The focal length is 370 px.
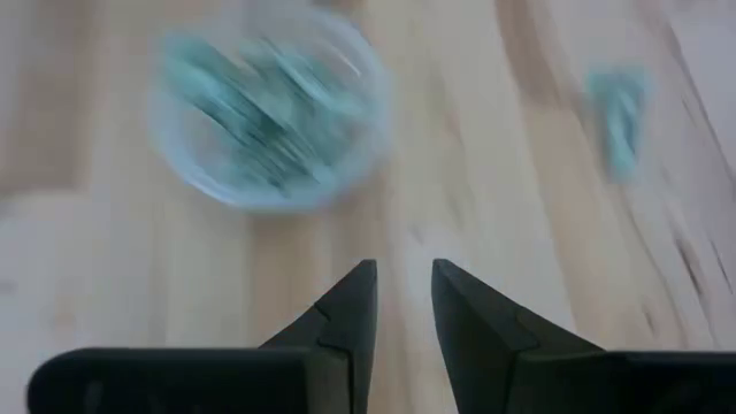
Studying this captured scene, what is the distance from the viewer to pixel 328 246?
208 mm

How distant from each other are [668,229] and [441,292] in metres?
0.211

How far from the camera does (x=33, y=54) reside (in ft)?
0.744

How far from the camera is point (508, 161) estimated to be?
23.1 centimetres

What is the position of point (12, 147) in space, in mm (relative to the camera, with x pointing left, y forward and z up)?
(203, 210, 35)

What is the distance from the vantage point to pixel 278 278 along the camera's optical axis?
20.1 cm

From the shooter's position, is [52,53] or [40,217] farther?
[52,53]

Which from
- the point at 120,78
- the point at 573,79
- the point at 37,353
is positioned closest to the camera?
the point at 37,353

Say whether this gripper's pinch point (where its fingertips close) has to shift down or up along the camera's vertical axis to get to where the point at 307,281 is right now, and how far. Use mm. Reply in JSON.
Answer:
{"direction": "down", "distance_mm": 20}

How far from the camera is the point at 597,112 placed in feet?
0.807

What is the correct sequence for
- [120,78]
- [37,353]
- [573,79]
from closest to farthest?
[37,353] < [120,78] < [573,79]

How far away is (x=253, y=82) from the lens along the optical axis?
17.3 cm

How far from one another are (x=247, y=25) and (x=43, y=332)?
209 millimetres

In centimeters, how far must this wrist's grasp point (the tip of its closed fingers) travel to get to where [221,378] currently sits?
7.7

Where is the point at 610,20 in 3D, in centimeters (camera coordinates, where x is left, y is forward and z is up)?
(-17.5, 26.9, 13.8)

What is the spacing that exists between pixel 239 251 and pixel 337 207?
5.9 centimetres

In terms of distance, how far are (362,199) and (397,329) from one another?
0.244 feet

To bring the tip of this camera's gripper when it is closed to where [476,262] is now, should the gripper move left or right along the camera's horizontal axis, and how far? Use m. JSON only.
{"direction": "right", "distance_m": 0.050}

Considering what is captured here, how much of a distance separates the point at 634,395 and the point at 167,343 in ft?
0.673

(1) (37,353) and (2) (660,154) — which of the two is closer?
(1) (37,353)

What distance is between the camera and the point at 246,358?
3.5 cm

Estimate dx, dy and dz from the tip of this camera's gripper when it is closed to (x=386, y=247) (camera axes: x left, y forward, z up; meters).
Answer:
(0.001, 0.101, -0.003)

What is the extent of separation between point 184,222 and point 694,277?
0.297 meters

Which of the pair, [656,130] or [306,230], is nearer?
[306,230]

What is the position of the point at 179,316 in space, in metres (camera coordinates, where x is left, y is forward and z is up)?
(0.098, 0.192, -0.056)

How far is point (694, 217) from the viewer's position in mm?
230

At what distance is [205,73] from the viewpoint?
16.9 cm
